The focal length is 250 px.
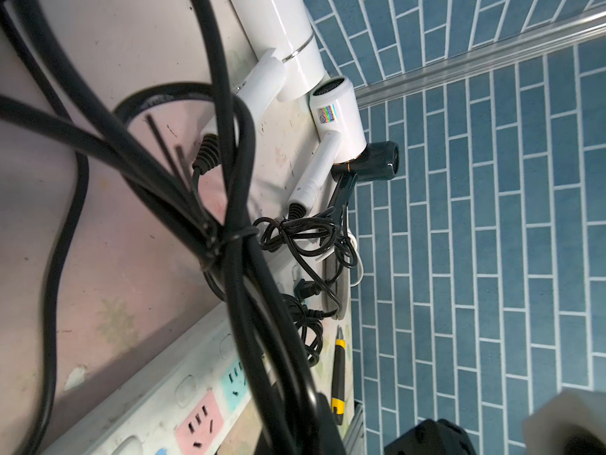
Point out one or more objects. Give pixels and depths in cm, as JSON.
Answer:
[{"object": "knife", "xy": [339, 374], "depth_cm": 46.7}]

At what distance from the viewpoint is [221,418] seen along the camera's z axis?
0.182 metres

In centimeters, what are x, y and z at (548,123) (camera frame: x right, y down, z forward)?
(46.2, -18.2, 51.3)

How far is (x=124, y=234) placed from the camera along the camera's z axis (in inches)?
6.24

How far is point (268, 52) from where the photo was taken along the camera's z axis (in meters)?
0.267

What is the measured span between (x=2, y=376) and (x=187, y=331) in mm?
98

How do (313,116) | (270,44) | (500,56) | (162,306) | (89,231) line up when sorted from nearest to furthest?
(89,231) → (162,306) → (270,44) → (313,116) → (500,56)

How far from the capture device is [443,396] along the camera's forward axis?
22.20 inches

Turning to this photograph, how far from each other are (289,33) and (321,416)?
29.5cm

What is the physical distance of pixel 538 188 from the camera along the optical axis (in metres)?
0.513

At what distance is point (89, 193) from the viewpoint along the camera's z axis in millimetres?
143

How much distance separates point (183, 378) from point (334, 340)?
1.229 feet

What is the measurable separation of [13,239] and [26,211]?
0.013 metres

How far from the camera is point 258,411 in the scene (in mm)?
64

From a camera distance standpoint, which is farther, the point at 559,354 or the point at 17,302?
the point at 559,354

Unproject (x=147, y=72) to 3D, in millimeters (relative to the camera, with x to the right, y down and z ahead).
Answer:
(-108, -99, 178)

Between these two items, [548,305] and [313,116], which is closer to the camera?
[313,116]

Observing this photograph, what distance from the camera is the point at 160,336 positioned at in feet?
0.575
